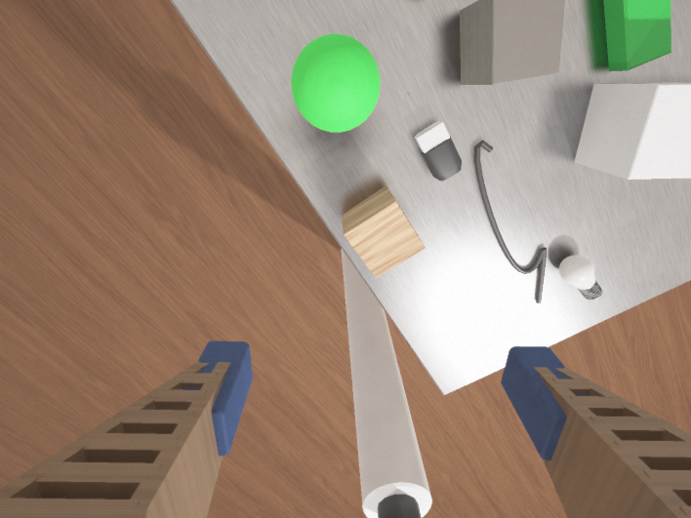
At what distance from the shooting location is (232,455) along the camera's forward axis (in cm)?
166.1

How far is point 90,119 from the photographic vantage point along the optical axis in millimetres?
1041

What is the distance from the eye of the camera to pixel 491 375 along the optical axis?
152.1 cm

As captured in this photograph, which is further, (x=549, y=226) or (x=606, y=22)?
(x=549, y=226)

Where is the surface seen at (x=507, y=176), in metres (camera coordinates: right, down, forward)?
(0.138, -0.071, 0.313)

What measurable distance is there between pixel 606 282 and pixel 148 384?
5.207 ft

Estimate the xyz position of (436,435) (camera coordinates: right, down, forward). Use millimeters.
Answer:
(414, 797, 1664)

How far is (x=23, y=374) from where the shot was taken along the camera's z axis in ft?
4.643

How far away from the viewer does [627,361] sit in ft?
4.990

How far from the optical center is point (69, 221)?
1166 mm

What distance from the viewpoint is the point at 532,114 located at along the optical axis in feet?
0.961

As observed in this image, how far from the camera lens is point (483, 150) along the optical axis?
0.303 meters

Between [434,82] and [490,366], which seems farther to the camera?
[490,366]

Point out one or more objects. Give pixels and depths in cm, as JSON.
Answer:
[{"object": "bulb", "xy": [581, 276], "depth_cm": 32.8}, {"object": "plug", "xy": [439, 151], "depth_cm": 28.6}, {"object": "ball", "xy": [335, 83], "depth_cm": 22.3}, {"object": "block", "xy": [381, 232], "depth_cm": 28.1}]

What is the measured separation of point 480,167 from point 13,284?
5.142 feet

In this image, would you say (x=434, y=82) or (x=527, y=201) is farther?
(x=527, y=201)

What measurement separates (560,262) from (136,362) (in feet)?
4.976

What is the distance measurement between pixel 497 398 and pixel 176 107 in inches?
63.67
